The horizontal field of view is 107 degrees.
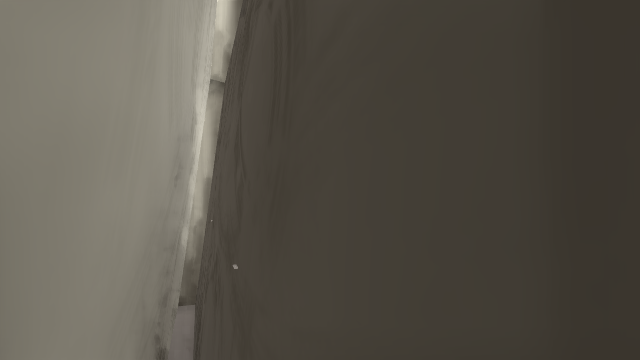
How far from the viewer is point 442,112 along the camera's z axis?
0.376ft

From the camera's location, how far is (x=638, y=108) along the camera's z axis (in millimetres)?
62

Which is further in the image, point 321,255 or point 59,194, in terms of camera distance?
point 321,255

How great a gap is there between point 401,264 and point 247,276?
15.60 inches

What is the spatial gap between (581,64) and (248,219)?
510 mm

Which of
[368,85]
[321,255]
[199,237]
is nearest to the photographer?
[368,85]

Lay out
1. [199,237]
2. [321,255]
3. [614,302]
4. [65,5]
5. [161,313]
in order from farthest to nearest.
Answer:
1. [199,237]
2. [161,313]
3. [321,255]
4. [65,5]
5. [614,302]

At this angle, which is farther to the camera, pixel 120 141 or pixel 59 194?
pixel 120 141

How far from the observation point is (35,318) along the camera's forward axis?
11.0cm

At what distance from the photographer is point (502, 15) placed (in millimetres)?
95

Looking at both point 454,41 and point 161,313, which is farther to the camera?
point 161,313

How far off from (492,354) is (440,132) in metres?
0.09

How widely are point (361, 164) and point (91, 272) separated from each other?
203 mm

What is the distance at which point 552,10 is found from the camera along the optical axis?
0.266 feet

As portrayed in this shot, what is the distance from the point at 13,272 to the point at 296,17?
40.6cm

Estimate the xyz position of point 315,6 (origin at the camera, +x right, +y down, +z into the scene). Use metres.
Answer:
(-0.006, -0.216, 0.296)

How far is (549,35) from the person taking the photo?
81mm

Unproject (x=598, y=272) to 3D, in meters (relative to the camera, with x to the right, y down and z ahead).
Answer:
(0.076, 0.025, 0.065)

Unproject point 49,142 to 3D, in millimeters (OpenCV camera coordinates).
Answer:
(-117, -16, 103)

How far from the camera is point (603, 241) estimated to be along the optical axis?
0.212 ft

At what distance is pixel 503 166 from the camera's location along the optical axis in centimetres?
8.8

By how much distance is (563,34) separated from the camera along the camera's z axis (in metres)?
0.08

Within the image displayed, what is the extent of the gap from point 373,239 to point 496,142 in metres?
0.08
